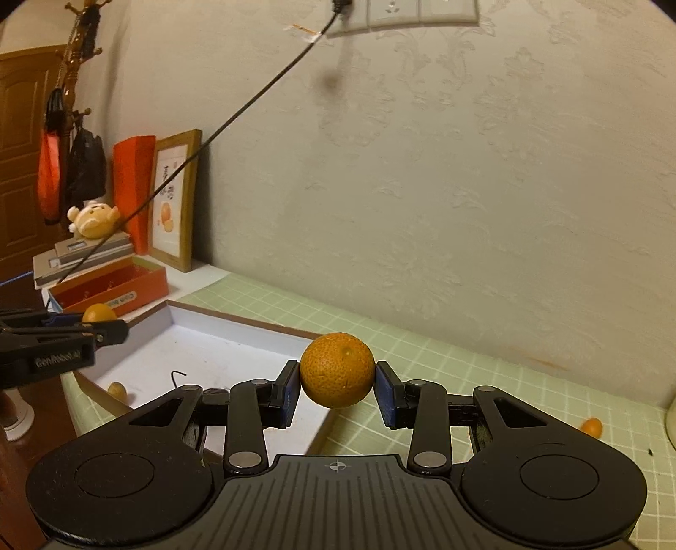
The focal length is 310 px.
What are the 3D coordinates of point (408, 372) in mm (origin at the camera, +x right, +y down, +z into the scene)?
(95, 107, 410)

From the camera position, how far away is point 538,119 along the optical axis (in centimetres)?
31.3

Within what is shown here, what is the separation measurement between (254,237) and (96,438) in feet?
2.159

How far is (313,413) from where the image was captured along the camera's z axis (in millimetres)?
336

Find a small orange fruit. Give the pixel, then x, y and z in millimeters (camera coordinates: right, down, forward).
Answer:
(117,389), at (-265, 117, 300)

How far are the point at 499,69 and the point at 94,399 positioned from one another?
696 millimetres

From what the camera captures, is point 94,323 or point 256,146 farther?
point 256,146

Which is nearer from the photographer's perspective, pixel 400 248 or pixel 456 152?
pixel 456 152

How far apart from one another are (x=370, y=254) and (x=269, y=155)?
29.1 centimetres

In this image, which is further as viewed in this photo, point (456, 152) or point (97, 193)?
point (97, 193)

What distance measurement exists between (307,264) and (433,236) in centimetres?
25.9

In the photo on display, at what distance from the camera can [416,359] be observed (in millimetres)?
435

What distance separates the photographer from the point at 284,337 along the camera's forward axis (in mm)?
424

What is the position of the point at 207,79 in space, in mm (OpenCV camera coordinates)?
(-328, -536, 615)

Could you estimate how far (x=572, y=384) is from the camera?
1.181 ft

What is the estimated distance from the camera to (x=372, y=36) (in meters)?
0.389

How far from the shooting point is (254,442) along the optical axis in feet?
0.214

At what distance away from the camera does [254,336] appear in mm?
441
